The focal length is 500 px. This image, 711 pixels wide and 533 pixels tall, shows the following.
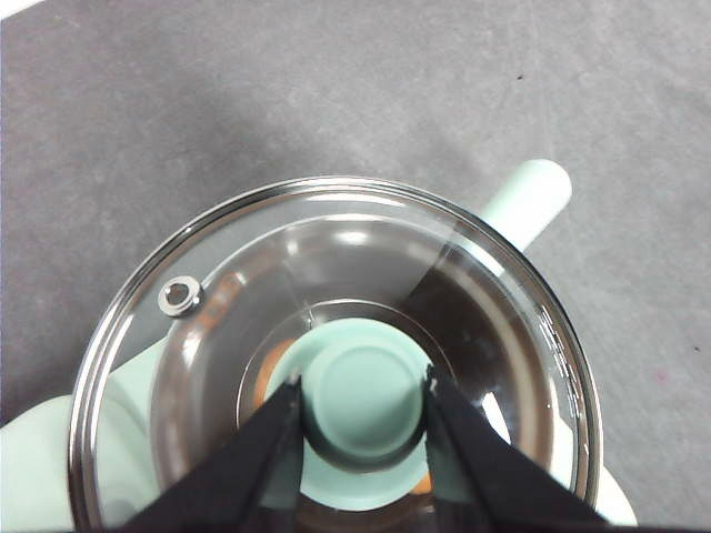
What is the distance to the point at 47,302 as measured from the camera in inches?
13.28

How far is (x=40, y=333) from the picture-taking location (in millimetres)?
331

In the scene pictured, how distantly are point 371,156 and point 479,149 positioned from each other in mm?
87

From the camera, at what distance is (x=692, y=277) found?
38.2cm

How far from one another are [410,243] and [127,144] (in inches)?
11.48

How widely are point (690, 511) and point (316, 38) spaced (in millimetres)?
444

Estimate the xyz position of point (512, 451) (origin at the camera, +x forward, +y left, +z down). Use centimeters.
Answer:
(8.4, -2.5, 3.1)

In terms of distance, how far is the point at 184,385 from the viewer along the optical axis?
0.167 m

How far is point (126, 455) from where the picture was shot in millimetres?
239

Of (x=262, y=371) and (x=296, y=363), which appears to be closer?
(x=296, y=363)

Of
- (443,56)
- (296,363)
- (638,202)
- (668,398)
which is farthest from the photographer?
(443,56)

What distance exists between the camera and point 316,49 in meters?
0.420

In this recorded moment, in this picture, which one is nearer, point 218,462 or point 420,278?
point 218,462

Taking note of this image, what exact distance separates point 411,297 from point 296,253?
0.143 ft

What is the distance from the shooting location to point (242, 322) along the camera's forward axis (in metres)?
0.174

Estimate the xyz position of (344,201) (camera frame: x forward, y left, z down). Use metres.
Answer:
(0.176, 0.007, -0.023)

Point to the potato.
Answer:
(264, 381)

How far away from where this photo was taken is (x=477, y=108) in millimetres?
415
